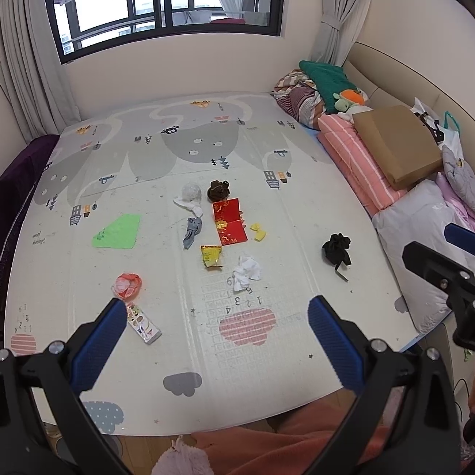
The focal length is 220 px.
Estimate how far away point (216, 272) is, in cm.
68.4
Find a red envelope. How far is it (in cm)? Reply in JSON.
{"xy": [226, 212], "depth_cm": 75.3}
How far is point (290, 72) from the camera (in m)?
1.21
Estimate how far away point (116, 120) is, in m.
1.20
